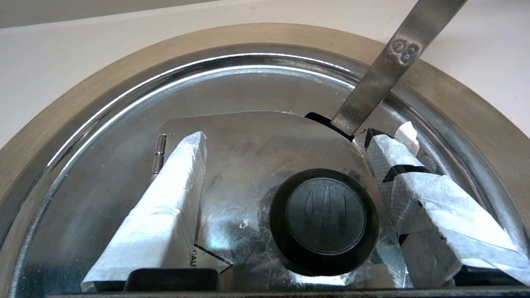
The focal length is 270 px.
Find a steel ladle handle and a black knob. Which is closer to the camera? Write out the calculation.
Steel ladle handle: at (361, 97), depth ≈ 14.4 cm
Black knob: at (324, 224), depth ≈ 10.7 cm
Comparison: 10.7 < 14.4
Closer: black knob
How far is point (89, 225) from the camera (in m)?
0.127
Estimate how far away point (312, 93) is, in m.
0.166
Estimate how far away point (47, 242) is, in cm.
12.2
